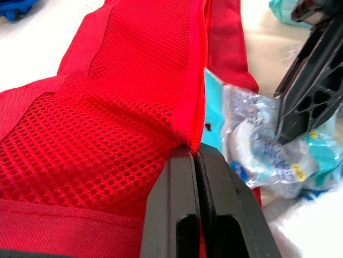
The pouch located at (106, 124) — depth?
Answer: The pouch located at (106, 124) has a depth from the camera of 11.6 centimetres.
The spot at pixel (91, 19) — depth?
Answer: The spot at pixel (91, 19) has a depth from the camera of 21.4 centimetres.
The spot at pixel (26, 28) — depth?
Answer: The spot at pixel (26, 28) has a depth from the camera of 26.7 centimetres.
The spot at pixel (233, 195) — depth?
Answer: The spot at pixel (233, 195) has a depth from the camera of 6.1 centimetres.
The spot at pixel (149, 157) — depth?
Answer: The spot at pixel (149, 157) has a depth from the camera of 10.1 centimetres.
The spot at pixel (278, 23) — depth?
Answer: The spot at pixel (278, 23) has a depth from the camera of 20.5 centimetres.
